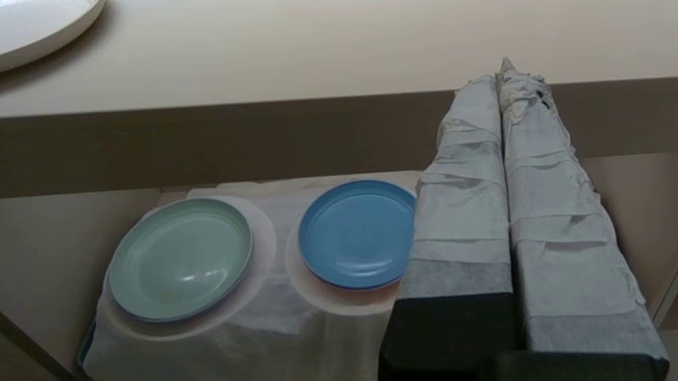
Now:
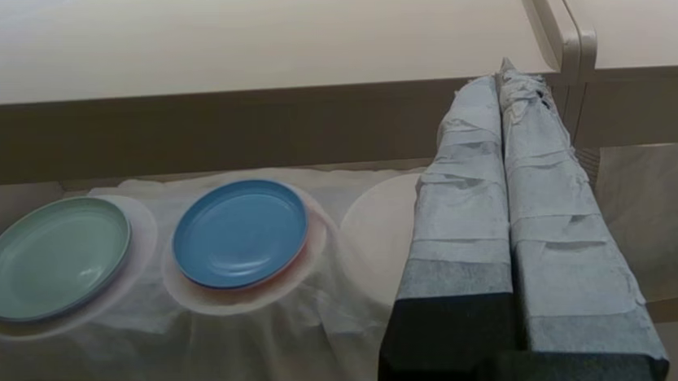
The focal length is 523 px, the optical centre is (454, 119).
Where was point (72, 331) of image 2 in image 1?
[210, 332]
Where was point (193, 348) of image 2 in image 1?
[328, 349]
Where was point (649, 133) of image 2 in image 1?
out of view
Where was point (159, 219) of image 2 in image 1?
[274, 220]
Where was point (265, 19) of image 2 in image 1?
[460, 19]
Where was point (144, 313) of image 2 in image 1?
[277, 313]
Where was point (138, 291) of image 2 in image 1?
[268, 292]
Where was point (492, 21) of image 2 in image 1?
out of view
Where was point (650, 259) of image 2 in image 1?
out of view
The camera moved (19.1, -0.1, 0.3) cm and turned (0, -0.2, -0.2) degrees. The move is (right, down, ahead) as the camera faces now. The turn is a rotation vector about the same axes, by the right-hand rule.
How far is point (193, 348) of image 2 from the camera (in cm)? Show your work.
Match in image 1: (328, 349)
Lens distortion: small
With the camera's turn undone = (328, 349) rotated by (0, 0.2, 0.2) degrees = (329, 348)
Disparity in x = 329 - 193 = 136 px
Pixels from centre = 329 - 454 = -125 px
Depth = (focal length × move right - pixels from centre × move ahead) / disparity = (523 × 19.1 - (-125) × 0.3) / 136 = (9989.3 - (-37.5)) / 136 = 10026.8 / 136 = 73.7 cm
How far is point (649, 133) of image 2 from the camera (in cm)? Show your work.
Match in image 1: out of view, so can't triangulate
Depth ≈ 50.8 cm
